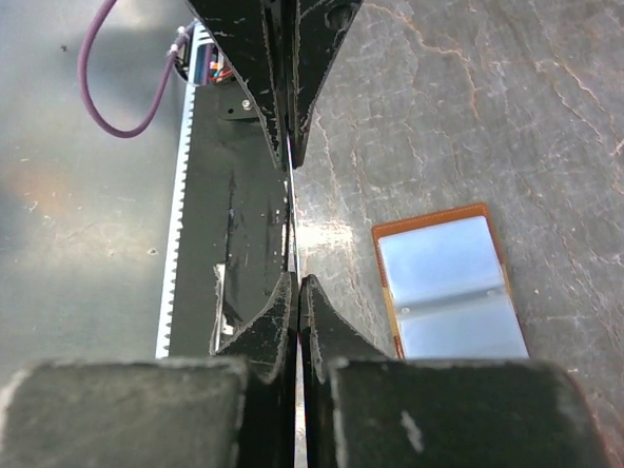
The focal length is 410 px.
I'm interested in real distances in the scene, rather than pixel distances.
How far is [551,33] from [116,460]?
0.50 meters

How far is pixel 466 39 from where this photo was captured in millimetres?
420

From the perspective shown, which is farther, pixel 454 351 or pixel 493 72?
pixel 493 72

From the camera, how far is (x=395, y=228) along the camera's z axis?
0.38 m

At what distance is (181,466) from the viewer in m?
0.03

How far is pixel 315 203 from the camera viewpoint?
411 mm

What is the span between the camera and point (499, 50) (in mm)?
410

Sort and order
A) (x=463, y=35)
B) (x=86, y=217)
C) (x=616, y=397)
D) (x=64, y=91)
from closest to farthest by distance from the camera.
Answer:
(x=616, y=397) → (x=463, y=35) → (x=86, y=217) → (x=64, y=91)

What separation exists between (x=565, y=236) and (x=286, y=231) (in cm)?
24.9

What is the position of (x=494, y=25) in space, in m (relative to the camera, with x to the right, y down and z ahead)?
(0.185, -0.211, 0.417)

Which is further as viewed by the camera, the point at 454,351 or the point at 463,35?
the point at 463,35

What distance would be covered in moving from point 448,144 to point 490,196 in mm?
64

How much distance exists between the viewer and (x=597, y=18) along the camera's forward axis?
39.7cm

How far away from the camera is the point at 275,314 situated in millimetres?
104

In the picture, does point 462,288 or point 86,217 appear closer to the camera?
point 462,288

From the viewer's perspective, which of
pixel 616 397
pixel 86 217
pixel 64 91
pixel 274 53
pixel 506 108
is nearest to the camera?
pixel 274 53

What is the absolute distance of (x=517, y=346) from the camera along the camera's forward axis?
334 millimetres

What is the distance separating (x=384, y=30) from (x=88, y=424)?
1.589 feet

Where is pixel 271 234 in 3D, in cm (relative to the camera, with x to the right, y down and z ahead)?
(-4.0, 0.1, 41.1)

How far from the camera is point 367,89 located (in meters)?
0.43

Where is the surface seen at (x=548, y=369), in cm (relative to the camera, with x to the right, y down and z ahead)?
(2.0, 1.1, 3.4)

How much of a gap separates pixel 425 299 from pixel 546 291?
3.94 inches

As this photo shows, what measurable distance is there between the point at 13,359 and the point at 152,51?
15.32 inches
